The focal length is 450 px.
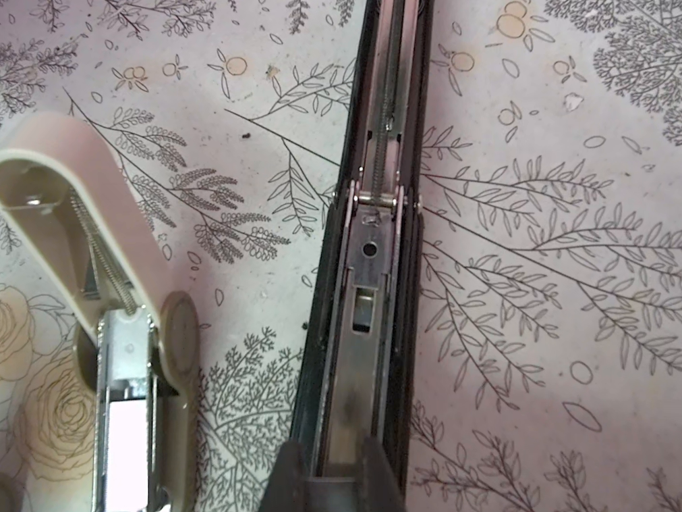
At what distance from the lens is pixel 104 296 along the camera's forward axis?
12.8 centimetres

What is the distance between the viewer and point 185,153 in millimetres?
167

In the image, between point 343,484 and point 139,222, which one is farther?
point 139,222

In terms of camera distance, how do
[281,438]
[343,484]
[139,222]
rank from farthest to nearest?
[281,438] → [139,222] → [343,484]

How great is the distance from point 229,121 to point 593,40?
14.1 centimetres

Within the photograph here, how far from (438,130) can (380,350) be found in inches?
3.23

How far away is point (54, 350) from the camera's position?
15.4 cm

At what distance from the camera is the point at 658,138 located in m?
0.156

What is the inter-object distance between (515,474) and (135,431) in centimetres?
10.7

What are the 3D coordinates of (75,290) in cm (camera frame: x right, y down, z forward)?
(-7.1, 0.8, 12.1)

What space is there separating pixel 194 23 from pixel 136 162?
0.061 metres

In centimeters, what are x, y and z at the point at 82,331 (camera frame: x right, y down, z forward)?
(-7.4, 2.0, 13.0)

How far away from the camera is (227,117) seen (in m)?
0.169

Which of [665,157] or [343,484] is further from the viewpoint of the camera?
[665,157]

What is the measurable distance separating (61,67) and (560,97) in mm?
198

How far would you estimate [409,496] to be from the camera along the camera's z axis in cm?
13.7

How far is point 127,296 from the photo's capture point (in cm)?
13.0

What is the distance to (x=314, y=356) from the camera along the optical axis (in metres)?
0.134

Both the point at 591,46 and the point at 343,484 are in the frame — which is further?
the point at 591,46

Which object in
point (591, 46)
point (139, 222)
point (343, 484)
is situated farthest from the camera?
point (591, 46)

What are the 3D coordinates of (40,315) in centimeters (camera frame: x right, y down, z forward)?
(-10.4, 1.9, 15.7)

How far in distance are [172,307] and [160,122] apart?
7.6 cm

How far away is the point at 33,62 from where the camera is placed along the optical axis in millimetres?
181
